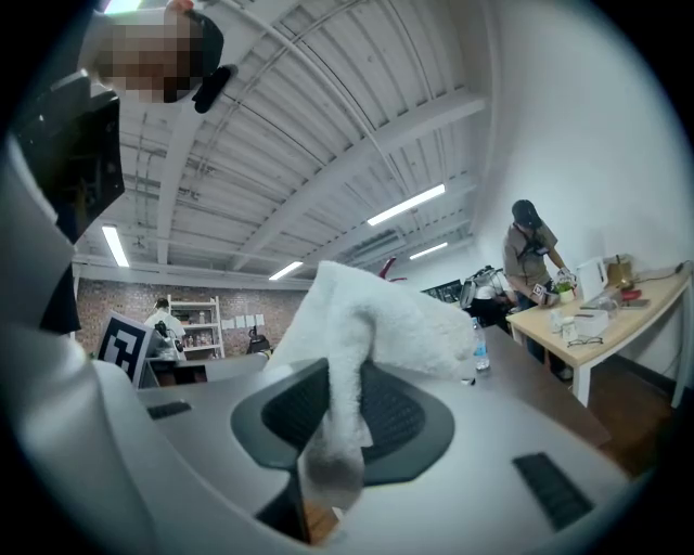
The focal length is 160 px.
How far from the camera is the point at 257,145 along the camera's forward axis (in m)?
1.399

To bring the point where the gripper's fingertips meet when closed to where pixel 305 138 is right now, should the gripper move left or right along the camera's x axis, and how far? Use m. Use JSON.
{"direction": "left", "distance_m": 0.465}

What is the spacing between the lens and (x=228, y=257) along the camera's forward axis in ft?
11.238

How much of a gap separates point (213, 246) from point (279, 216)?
178.1 cm

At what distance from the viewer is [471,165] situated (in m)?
2.247

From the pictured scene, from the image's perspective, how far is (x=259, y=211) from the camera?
241.6 centimetres

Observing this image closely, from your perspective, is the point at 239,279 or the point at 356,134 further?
the point at 239,279

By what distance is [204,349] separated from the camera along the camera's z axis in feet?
8.494

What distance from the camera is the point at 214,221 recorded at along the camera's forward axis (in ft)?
7.313

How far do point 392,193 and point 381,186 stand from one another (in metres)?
0.339

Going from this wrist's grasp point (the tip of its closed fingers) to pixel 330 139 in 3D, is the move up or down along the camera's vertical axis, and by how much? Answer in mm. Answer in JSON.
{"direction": "up", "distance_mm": 1626}

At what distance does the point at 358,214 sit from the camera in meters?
3.215

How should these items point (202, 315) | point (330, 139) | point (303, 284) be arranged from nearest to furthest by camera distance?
point (330, 139), point (202, 315), point (303, 284)

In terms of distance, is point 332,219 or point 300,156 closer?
point 300,156

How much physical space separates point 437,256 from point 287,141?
16.598 ft

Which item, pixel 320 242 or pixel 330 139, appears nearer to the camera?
pixel 330 139

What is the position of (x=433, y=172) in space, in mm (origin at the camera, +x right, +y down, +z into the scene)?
(1512, -1812, 2421)

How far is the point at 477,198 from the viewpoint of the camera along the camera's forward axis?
2.785 m

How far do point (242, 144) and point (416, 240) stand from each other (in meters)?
4.701

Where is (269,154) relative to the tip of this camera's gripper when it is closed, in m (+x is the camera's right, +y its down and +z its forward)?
(-0.903, -1.468, 1.445)

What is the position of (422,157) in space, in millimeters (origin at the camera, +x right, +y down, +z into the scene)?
(1145, -1803, 2061)

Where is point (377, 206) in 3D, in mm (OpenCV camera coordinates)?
(610, -1383, 3108)

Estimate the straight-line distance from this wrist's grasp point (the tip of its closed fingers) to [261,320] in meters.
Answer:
4.799

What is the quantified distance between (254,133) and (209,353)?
3.929 metres

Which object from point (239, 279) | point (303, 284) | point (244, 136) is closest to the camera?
point (244, 136)

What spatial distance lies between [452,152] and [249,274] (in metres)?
4.964

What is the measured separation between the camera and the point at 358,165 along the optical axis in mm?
1715
